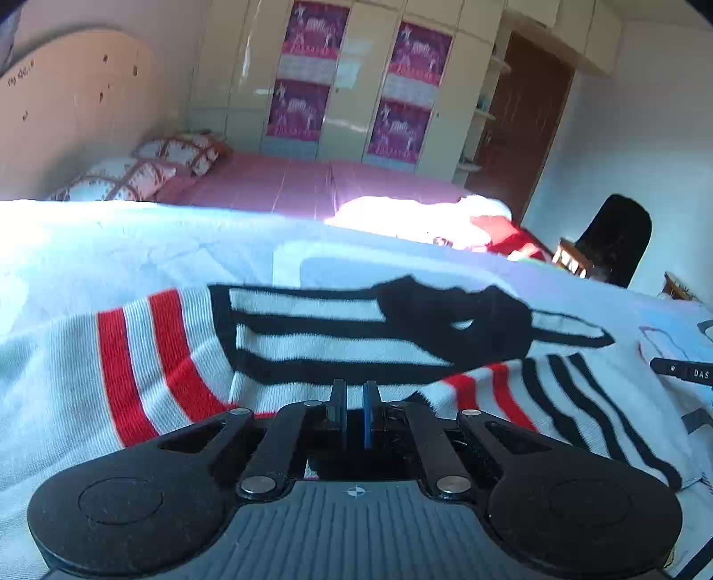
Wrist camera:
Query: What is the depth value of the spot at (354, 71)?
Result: 186.5 centimeters.
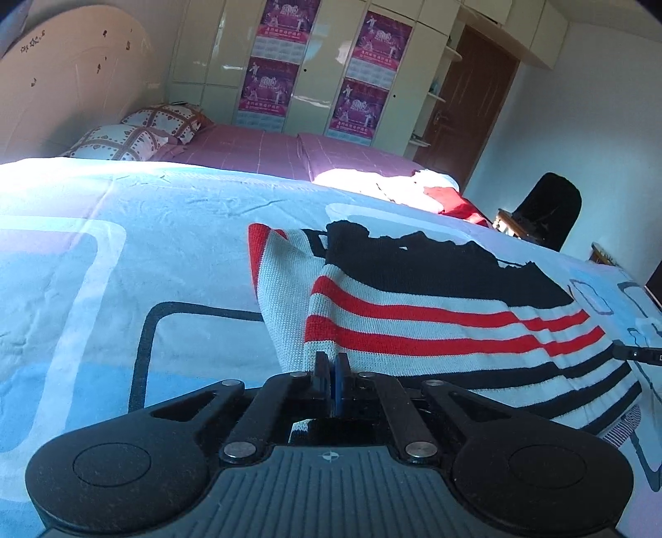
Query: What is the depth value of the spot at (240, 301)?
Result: 21.4 centimeters.
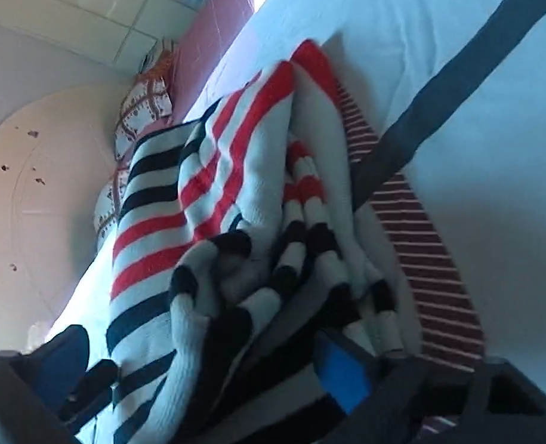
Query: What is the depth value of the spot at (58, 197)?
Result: 164.8 centimeters.
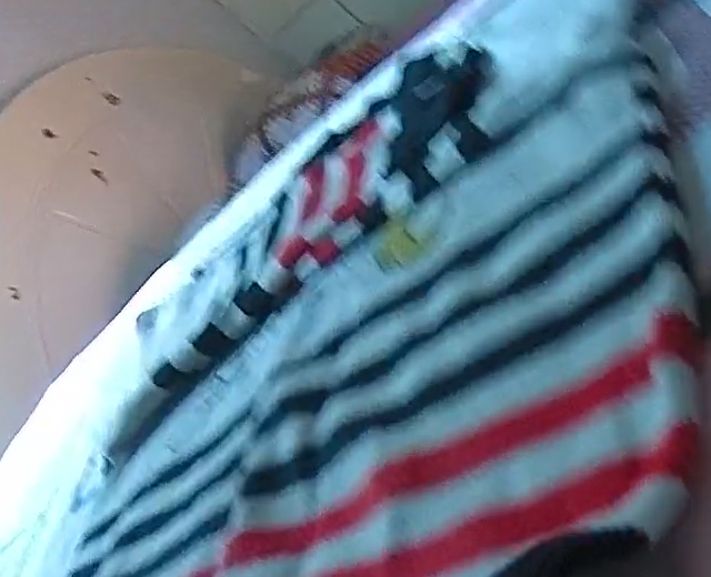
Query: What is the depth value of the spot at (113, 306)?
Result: 174.1 centimeters.
